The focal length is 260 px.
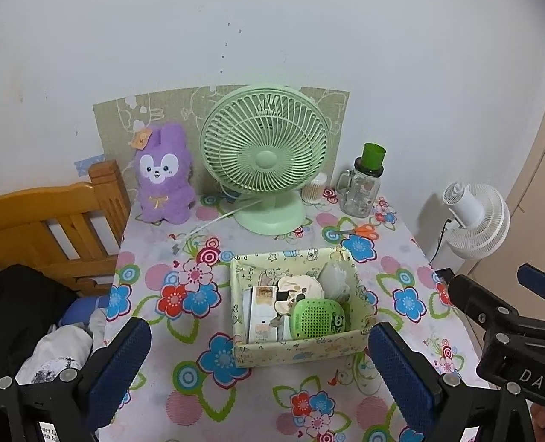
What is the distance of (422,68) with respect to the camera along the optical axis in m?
0.54

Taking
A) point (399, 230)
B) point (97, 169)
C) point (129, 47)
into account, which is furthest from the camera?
point (399, 230)

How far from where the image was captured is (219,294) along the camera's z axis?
458 millimetres

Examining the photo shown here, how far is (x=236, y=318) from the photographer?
32.5 centimetres

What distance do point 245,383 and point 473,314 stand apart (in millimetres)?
341

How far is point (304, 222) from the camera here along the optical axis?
0.62m

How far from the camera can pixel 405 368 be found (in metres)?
0.07

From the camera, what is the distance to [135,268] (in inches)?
18.94

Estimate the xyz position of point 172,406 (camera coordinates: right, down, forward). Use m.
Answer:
(-0.146, 0.273, 0.296)

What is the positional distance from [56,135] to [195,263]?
0.48 meters

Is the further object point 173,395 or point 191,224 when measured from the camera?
point 191,224

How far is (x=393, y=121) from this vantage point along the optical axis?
25.48 inches

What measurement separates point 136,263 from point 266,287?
0.28 m

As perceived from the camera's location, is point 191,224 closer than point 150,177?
No

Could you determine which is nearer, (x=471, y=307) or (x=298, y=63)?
(x=471, y=307)

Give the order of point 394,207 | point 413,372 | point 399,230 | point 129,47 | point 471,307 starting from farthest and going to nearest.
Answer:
1. point 394,207
2. point 399,230
3. point 129,47
4. point 471,307
5. point 413,372

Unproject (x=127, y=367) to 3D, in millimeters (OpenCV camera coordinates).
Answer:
(-57, 56, 79)

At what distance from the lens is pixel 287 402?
32.0 cm

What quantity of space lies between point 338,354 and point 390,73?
0.65 meters

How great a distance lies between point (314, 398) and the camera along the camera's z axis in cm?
32.7

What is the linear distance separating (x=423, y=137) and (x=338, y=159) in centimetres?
30.9

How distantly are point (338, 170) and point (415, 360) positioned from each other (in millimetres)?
693

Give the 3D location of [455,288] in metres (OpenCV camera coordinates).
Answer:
(0.113, 0.038, 0.128)
